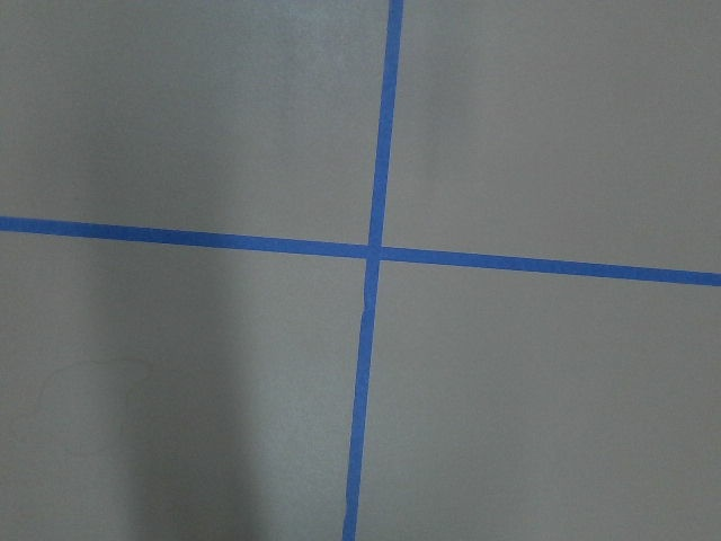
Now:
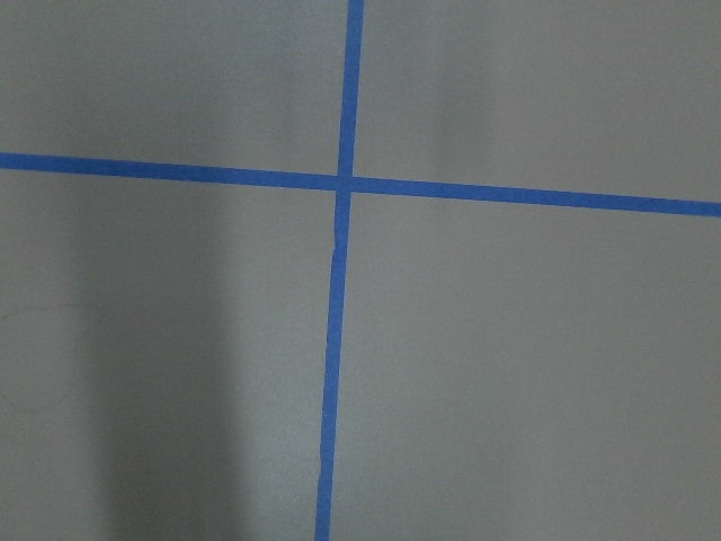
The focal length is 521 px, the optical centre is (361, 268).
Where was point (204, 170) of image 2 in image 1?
[248, 240]
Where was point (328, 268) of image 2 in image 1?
[357, 328]
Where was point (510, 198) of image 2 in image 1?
[523, 267]
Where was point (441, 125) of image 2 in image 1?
[461, 201]
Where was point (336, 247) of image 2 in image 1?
[365, 309]
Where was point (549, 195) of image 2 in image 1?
[558, 264]
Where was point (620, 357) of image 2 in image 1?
[621, 412]
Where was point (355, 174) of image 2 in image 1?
[384, 244]
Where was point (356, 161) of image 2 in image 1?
[385, 233]
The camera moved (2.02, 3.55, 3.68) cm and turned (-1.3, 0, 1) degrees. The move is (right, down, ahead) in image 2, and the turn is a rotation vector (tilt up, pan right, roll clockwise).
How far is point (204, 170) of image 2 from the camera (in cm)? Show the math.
Same point in image 1: (248, 240)
Lens distortion: small
Without the rotation = (248, 240) rotated by (1.3, 0, -1) degrees = (247, 230)
Shift in y = 230 - 170 = 60 px
Pixels from centre = 230 - 268 = -38 px
Depth = (focal length * move down - pixels from centre * move ahead) / shift = (521 * 3.55 - (-38) * 3.68) / 60 = (1849.55 - (-139.84)) / 60 = 1989.39 / 60 = 33.2 cm
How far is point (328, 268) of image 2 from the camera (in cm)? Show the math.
Same point in image 1: (357, 328)
Lens distortion: small
Without the rotation = (357, 328) rotated by (1.3, 0, -1) degrees = (358, 316)
Shift in y = 316 - 268 = 48 px
Pixels from centre = 316 - 268 = 48 px
Depth = (focal length * move down - pixels from centre * move ahead) / shift = (521 * 3.55 - 48 * 3.68) / 48 = (1849.55 - 176.64) / 48 = 1672.91 / 48 = 34.9 cm
